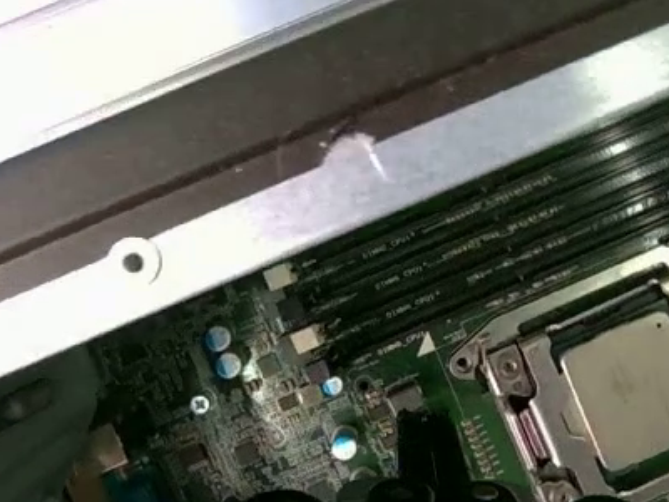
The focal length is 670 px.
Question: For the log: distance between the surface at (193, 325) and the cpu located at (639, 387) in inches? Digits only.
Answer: 5.7

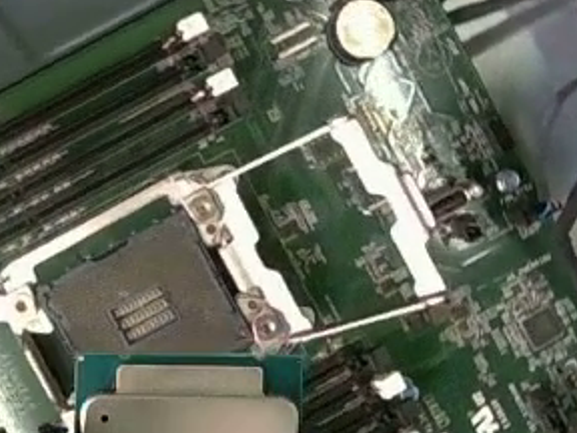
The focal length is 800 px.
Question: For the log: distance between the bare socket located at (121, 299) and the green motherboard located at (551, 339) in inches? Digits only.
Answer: 6.1

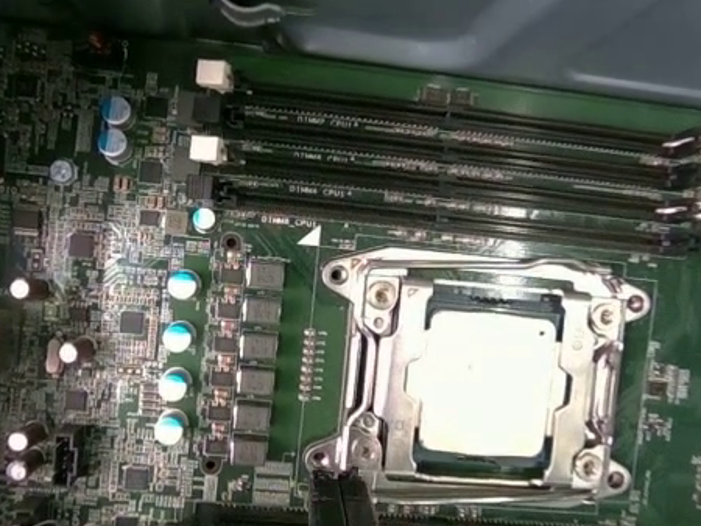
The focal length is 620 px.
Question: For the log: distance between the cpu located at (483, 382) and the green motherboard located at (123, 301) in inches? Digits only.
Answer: 4.3

